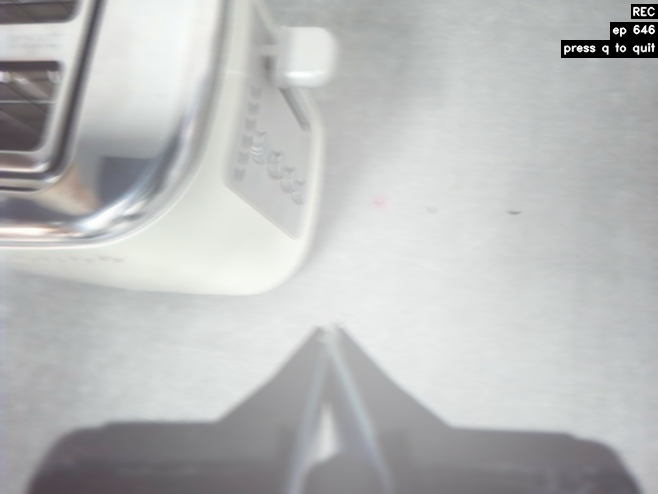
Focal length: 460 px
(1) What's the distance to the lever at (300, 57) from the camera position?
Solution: 21.1 cm
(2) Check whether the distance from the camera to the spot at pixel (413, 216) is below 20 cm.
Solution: no
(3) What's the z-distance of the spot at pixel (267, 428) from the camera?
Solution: 5.8 cm
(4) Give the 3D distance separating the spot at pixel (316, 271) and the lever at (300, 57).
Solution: 15.8 cm
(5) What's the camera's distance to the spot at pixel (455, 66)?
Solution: 34.0 cm
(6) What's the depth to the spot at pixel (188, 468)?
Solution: 5.2 cm
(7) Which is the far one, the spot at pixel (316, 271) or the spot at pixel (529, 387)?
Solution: the spot at pixel (316, 271)
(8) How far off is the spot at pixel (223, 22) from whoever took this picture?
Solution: 17.3 cm
